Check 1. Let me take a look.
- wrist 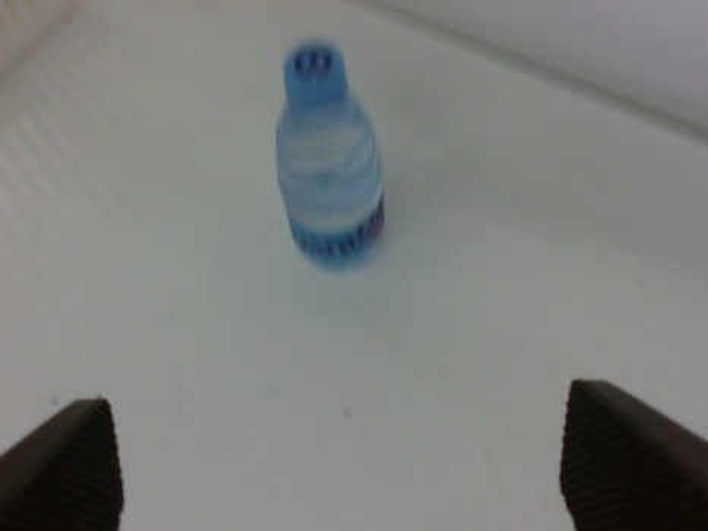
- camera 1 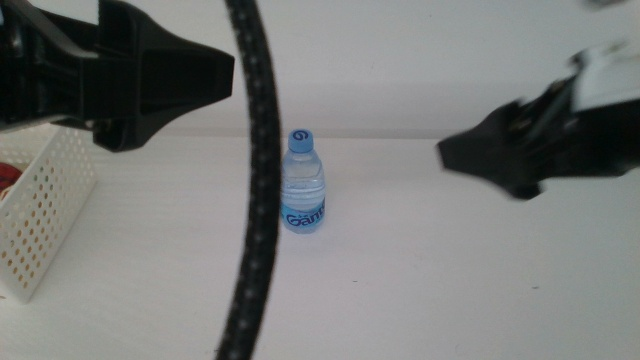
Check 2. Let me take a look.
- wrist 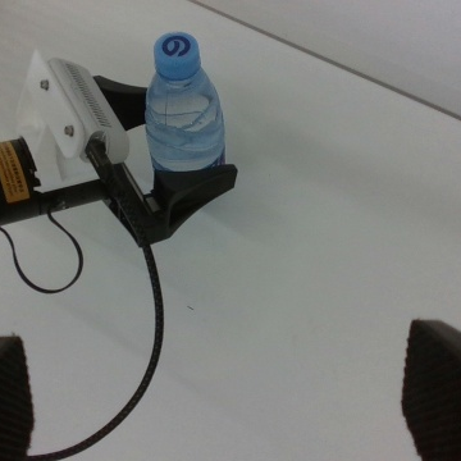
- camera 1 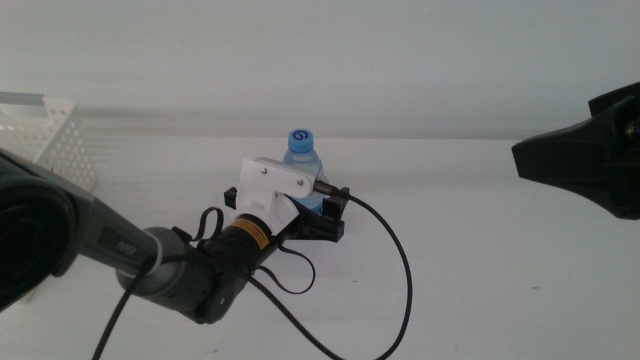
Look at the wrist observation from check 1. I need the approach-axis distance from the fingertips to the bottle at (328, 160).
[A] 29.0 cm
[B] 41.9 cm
[A]
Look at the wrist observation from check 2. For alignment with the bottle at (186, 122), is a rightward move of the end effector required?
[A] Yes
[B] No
[B]
